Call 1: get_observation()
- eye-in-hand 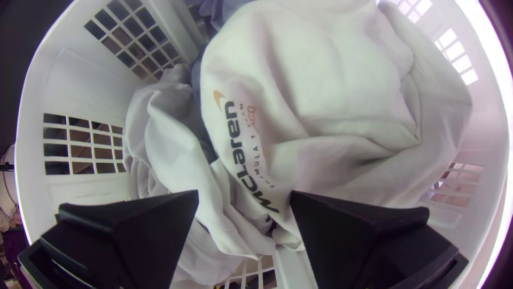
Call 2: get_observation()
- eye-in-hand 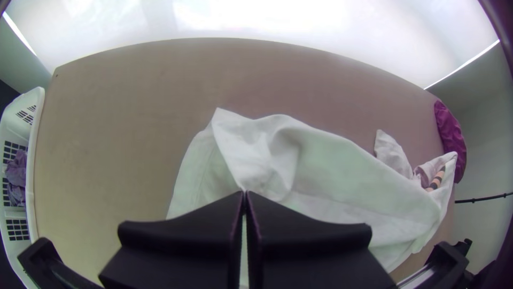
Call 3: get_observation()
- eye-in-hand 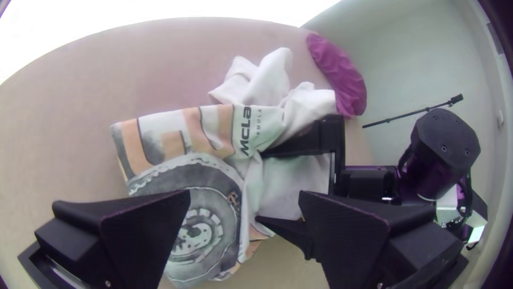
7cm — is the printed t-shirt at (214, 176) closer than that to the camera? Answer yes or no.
No.
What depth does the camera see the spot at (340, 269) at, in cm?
6.1cm.
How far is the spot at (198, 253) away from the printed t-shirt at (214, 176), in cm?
7.8cm.
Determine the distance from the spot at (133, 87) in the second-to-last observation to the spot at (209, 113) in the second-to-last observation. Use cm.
13.0cm.
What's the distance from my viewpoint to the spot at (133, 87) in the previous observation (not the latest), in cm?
23.0cm.
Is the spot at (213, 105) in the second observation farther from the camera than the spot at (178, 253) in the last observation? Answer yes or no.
Yes.
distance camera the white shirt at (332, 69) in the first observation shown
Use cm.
9.8cm.
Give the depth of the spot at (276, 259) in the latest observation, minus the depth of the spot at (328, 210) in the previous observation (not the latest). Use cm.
4.3cm.
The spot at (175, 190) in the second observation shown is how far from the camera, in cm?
21.3cm.
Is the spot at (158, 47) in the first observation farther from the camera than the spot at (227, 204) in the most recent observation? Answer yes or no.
Yes.
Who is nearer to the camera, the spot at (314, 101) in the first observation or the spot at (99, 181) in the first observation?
The spot at (314, 101) in the first observation.
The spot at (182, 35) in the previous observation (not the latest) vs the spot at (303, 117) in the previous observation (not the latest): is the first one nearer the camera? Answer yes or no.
No.
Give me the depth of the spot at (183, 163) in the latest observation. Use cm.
15.8cm.
